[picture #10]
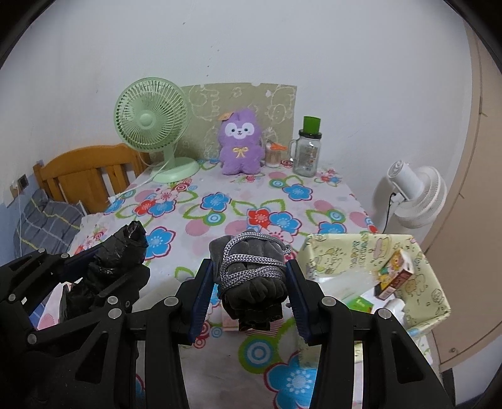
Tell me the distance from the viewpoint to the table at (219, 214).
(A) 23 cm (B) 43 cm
B
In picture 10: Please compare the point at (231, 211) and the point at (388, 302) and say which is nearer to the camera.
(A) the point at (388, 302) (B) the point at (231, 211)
A
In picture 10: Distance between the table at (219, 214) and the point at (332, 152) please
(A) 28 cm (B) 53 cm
B
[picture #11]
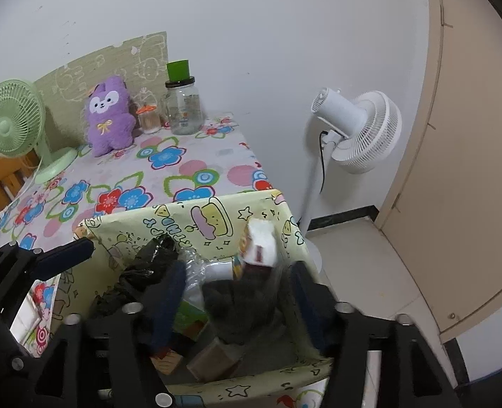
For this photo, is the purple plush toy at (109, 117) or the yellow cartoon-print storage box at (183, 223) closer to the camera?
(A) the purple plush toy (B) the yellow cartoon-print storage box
B
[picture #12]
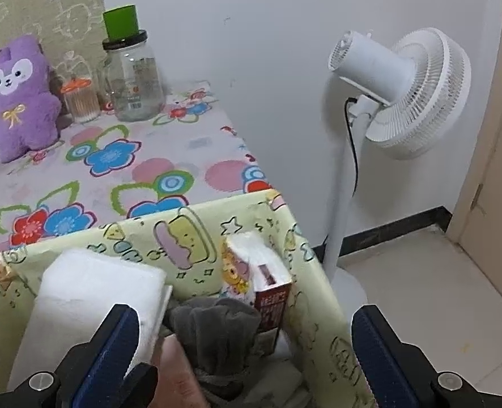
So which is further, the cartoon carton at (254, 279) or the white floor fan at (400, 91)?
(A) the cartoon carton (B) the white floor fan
B
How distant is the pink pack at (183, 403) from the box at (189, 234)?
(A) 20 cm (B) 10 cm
B
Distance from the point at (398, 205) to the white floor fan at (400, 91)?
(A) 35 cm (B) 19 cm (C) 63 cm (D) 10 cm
C
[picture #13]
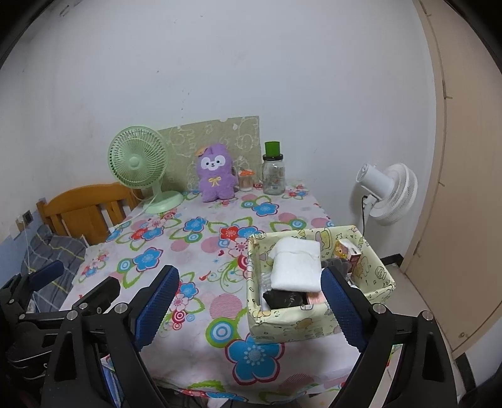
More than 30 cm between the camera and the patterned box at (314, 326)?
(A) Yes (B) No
B
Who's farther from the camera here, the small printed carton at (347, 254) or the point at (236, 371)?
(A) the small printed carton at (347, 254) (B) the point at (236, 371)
A
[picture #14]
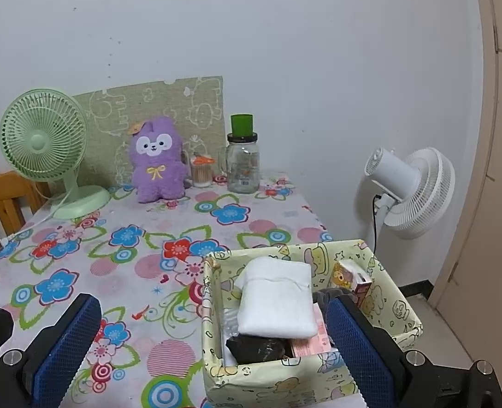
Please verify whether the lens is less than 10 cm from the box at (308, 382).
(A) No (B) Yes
A
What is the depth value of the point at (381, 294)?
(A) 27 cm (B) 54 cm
A
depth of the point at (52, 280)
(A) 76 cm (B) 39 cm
B
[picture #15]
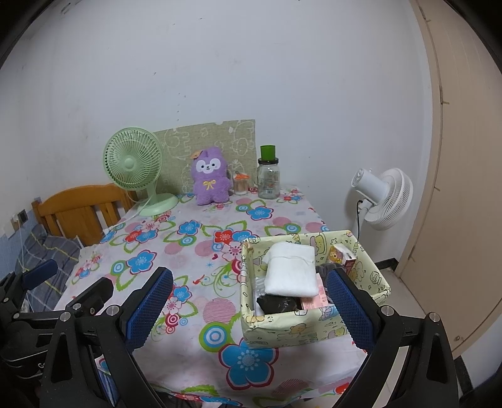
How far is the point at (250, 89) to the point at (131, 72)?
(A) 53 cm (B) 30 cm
A
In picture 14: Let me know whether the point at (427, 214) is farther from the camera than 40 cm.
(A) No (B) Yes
B
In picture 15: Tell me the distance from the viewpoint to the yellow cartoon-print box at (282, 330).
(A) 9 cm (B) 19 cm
B
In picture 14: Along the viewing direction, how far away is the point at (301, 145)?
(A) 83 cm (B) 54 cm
A
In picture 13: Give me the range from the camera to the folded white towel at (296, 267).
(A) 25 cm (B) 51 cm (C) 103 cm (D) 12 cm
A
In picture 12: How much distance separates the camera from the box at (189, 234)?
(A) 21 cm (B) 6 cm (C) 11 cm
A
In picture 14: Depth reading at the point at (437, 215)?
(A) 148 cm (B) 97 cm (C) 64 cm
C
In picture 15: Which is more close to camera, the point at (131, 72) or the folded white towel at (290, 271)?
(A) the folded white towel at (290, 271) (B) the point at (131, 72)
A
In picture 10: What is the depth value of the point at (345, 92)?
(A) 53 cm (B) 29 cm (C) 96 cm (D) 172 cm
A
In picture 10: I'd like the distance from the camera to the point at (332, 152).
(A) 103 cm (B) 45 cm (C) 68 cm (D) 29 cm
C
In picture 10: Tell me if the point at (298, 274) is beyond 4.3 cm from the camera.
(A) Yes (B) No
A
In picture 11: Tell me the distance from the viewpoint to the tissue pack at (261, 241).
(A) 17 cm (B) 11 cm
A
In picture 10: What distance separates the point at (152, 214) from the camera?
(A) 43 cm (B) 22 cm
A
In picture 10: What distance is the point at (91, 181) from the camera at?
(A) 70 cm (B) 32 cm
A
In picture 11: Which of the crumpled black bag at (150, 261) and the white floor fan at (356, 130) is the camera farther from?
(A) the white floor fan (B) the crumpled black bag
A
